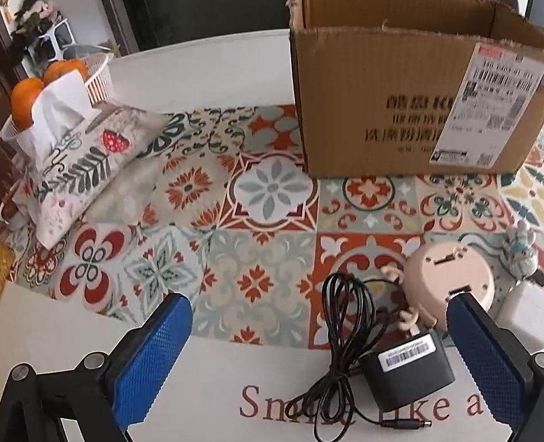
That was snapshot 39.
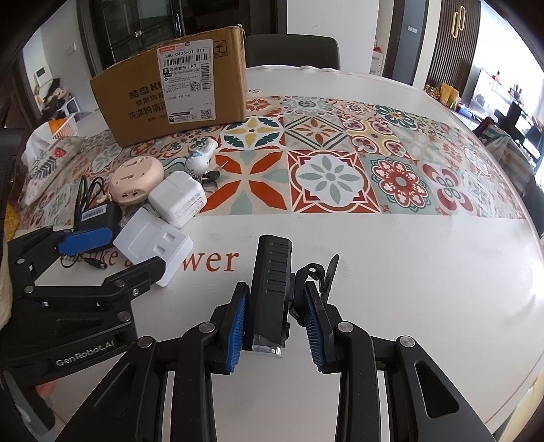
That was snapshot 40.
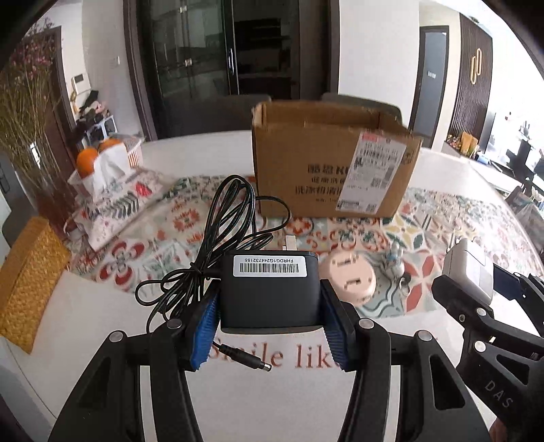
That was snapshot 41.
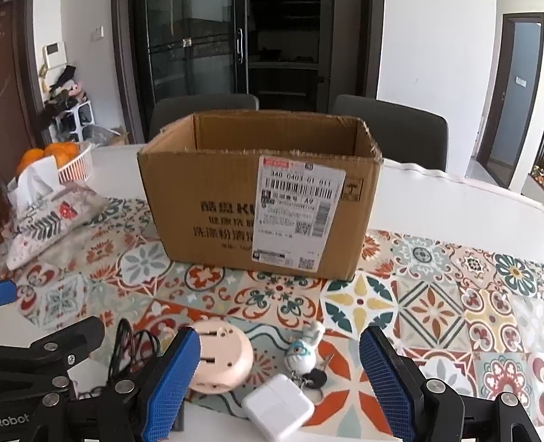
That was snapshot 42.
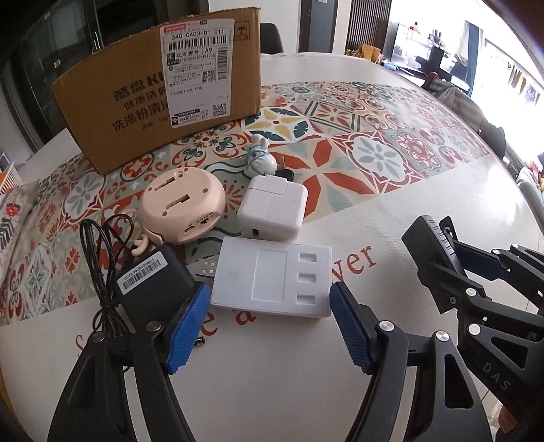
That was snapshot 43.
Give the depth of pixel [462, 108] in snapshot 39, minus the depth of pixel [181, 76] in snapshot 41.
-98.7 cm.
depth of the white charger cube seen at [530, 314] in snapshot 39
15.7 cm.
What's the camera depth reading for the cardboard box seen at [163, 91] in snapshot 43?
16.4 cm.
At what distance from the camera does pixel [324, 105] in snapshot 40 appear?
32.2 cm.
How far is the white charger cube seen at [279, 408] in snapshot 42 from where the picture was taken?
17.1 cm.
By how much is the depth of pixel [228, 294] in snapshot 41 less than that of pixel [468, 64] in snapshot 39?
7.3 cm.
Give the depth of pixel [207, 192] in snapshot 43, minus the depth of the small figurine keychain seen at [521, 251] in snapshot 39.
-4.9 cm.
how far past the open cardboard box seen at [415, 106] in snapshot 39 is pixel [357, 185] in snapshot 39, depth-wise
7.7 cm.
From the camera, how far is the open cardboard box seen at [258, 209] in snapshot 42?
26.7 cm.
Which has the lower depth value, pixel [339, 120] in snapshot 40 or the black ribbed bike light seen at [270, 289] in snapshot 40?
The black ribbed bike light seen at [270, 289] in snapshot 40.
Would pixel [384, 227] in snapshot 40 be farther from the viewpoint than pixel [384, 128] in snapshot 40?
No.
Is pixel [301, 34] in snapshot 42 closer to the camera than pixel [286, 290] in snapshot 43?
No.
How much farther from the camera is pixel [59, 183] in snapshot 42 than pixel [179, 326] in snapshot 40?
26.8 cm.
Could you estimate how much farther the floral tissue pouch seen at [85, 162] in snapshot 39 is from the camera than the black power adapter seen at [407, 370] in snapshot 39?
15.3 cm.
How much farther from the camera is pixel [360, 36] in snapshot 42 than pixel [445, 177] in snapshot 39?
94.7 cm.
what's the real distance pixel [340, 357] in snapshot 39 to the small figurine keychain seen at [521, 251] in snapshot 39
16.7 cm.
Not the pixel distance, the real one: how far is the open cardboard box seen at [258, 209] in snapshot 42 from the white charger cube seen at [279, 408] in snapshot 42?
17.7 cm.
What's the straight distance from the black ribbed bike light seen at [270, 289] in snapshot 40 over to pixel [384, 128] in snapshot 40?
32.8 cm.
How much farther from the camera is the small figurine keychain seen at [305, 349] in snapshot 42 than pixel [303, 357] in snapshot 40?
8.7 cm.
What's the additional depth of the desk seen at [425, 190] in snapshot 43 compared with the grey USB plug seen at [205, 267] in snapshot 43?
4.3 cm.
